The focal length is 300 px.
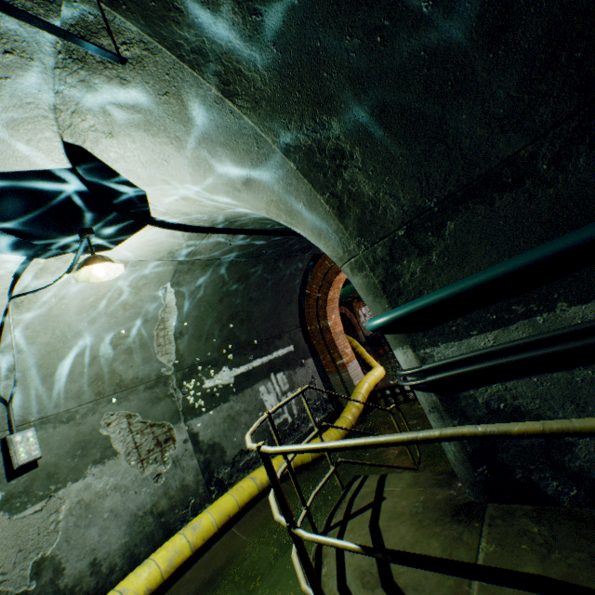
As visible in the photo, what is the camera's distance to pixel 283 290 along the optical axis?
26.5 feet

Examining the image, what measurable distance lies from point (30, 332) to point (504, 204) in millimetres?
5204

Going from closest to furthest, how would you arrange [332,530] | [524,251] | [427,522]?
[524,251], [427,522], [332,530]

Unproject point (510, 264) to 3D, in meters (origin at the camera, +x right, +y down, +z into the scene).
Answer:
(1.35, -0.21, 1.88)

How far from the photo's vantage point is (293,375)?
807cm

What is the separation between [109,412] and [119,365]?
2.39ft

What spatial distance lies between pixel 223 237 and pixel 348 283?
9.99 m

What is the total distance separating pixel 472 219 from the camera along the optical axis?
204 centimetres

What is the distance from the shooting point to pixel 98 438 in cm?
452

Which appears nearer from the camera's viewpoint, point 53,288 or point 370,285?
point 370,285

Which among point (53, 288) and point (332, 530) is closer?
point (332, 530)

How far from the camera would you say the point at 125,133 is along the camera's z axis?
2305 mm

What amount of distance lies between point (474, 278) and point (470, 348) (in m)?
0.56

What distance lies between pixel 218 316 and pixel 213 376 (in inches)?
51.1

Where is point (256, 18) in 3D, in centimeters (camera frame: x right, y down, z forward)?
(-24, -163, 173)

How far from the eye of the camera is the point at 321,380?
8.77 metres

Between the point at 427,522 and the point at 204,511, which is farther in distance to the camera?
the point at 204,511

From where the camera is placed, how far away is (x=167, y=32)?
5.80 feet

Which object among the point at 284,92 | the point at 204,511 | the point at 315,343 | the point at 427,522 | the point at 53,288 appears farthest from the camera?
the point at 315,343

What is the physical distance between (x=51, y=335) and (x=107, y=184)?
2525 millimetres

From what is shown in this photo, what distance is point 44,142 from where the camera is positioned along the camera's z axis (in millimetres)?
2105

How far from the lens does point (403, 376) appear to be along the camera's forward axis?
2857mm

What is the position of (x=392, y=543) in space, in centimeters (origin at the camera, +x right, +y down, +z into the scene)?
(76, 197, 238)
